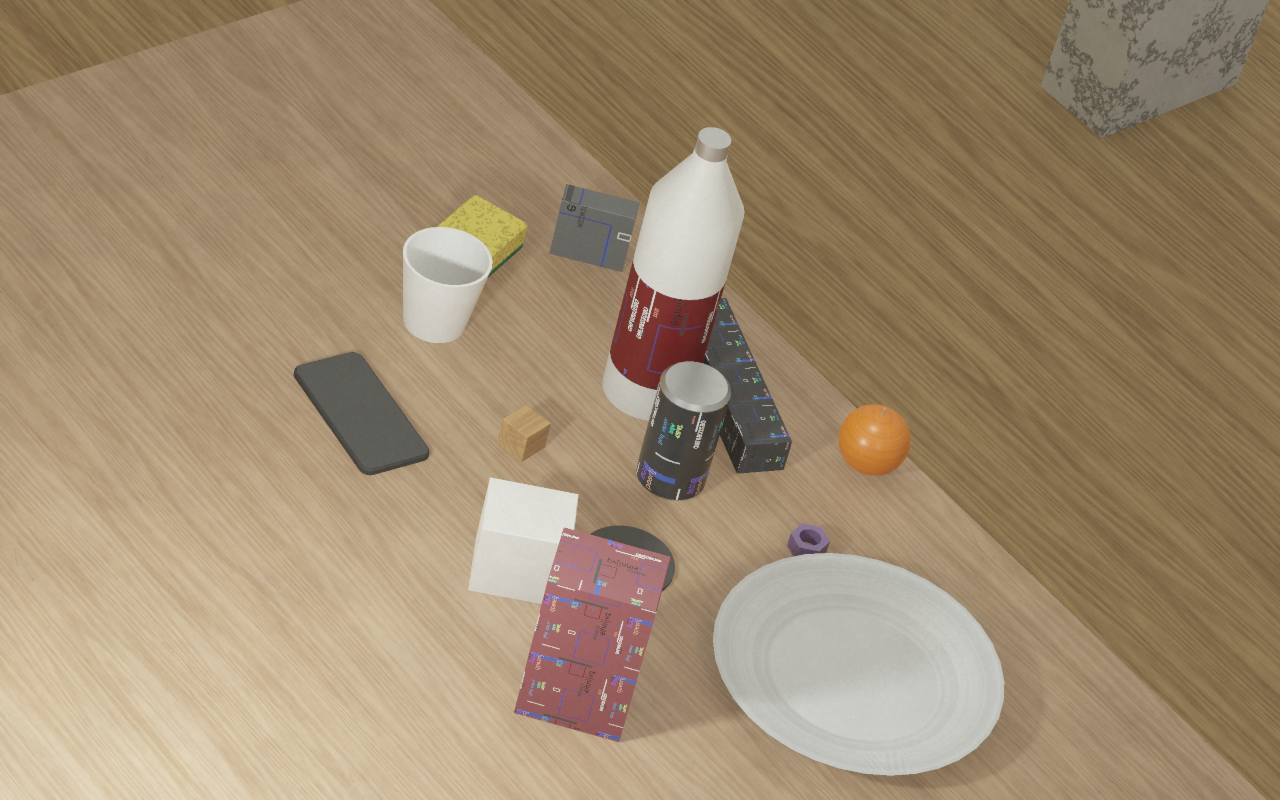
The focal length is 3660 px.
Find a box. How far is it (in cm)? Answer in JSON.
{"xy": [591, 634], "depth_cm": 307.0}
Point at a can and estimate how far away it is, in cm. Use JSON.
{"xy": [683, 430], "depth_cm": 331.6}
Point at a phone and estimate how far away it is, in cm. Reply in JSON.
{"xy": [361, 413], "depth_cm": 337.3}
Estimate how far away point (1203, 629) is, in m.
4.712
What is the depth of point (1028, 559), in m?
4.744
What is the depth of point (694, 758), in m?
3.153
